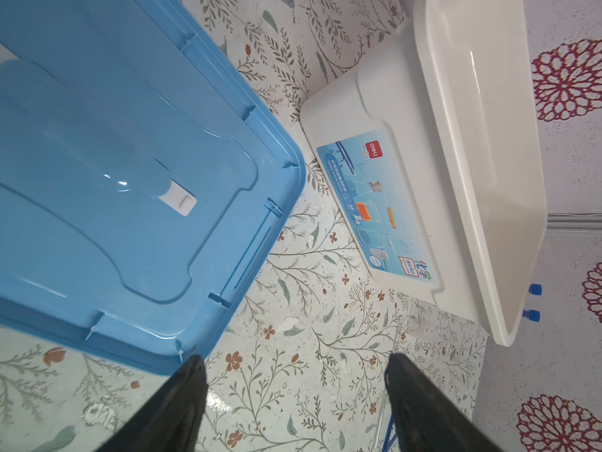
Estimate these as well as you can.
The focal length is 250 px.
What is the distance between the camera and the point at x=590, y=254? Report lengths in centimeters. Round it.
71cm

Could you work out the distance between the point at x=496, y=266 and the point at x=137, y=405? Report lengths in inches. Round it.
17in

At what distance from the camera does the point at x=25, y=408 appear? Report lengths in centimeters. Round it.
17cm

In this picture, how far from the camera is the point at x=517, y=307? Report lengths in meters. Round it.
0.29m

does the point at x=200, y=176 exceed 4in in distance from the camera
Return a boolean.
true

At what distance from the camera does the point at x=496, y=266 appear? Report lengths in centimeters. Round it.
34cm

